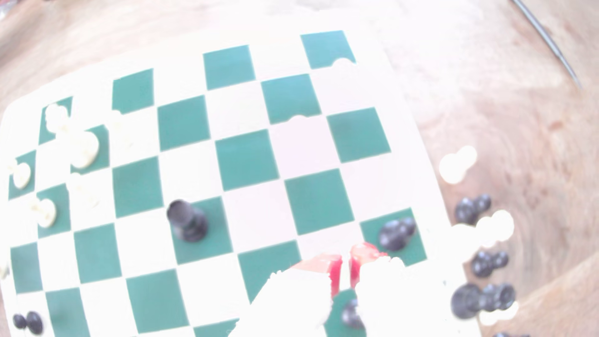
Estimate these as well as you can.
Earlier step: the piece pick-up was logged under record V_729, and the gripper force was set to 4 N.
Camera distance of pixel <235, 82>, in cm? Return JSON. Answer: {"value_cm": 25.9}
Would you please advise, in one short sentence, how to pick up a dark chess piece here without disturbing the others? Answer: Please grip it gently and lift it straight up before moving it sideways.
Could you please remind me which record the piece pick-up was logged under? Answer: The piece pick-up was logged under record V_729.
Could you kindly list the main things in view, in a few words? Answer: Chessboard, light and dark chess pieces, red-tipped gripper, wooden surface.
Along the viewing direction, how far away is the pawn near <396, 233>, in cm? Return JSON. Answer: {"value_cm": 20.8}
Depth estimate for pixel <466, 118>, please. Report lengths in cm. Return JSON. Answer: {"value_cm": 27.0}
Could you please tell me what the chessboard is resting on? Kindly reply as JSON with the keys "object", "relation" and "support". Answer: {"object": "chessboard", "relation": "on", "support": "wooden surface"}
